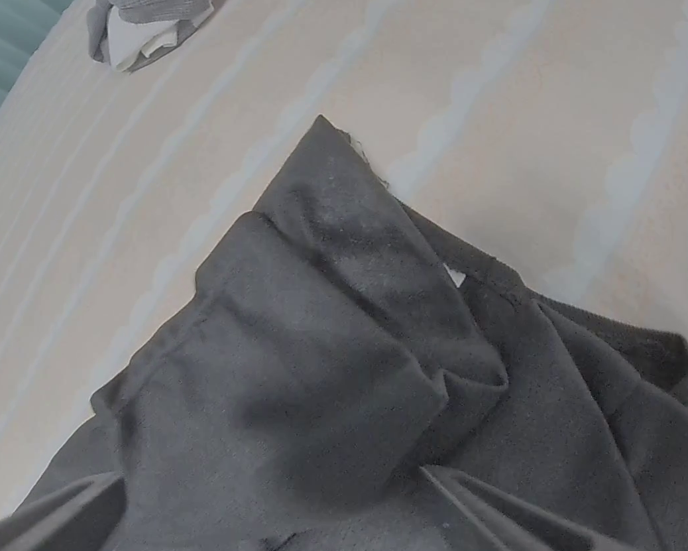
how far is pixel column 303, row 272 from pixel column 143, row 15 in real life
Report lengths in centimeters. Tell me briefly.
My estimate is 28.0 centimetres.
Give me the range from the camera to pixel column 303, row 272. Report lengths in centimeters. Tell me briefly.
The depth is 14.7 centimetres.
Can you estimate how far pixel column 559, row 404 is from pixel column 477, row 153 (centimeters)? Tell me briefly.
They're about 9.9 centimetres apart.
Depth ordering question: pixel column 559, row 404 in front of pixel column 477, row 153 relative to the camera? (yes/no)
Yes.
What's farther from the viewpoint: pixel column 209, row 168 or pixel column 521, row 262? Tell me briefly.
My answer is pixel column 209, row 168.
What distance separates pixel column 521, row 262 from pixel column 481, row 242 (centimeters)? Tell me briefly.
The distance is about 1.7 centimetres.
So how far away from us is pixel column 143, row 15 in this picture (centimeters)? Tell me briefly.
It's about 22.3 centimetres away.
